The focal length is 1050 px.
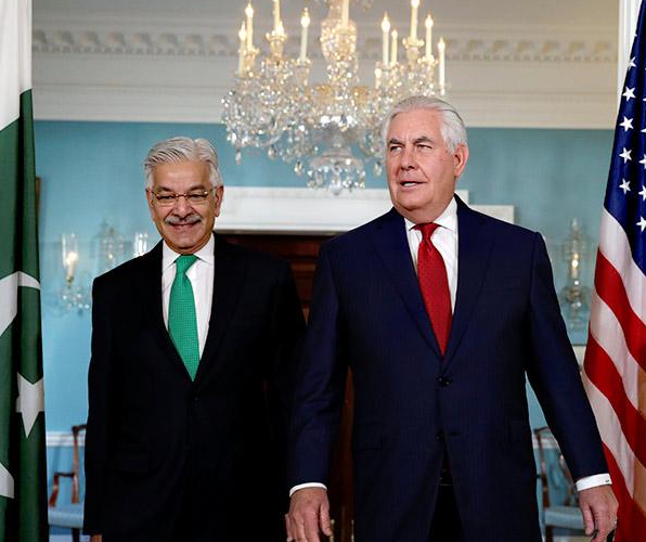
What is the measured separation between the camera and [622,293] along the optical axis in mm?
3265

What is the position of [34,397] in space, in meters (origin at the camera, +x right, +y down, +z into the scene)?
(-0.80, 0.35, 2.92)

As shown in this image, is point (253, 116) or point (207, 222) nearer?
point (207, 222)

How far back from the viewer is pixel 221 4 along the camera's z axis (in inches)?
267

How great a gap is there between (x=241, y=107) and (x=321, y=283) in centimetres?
272

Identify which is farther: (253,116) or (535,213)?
(535,213)

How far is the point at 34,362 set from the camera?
2.93m

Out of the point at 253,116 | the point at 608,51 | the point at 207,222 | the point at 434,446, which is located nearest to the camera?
the point at 434,446

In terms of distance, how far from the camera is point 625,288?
3271 mm

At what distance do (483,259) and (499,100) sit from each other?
489 centimetres

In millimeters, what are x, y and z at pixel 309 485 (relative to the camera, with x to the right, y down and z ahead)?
(-34, 532, 2612)

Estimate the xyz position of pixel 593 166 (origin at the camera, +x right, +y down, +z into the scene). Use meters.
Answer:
(1.89, -0.73, 7.36)

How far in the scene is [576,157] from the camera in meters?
7.38

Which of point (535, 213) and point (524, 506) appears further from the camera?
point (535, 213)

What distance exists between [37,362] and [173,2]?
4321mm

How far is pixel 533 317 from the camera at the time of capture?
267cm

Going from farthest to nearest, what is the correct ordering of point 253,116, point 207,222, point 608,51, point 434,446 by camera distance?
point 608,51, point 253,116, point 207,222, point 434,446

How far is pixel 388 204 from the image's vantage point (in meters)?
7.24

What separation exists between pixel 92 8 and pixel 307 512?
5160mm

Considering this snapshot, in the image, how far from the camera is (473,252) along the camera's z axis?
8.92 feet

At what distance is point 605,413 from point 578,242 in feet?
13.7

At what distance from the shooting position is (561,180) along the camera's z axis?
7.37 meters

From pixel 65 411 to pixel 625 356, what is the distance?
493 centimetres
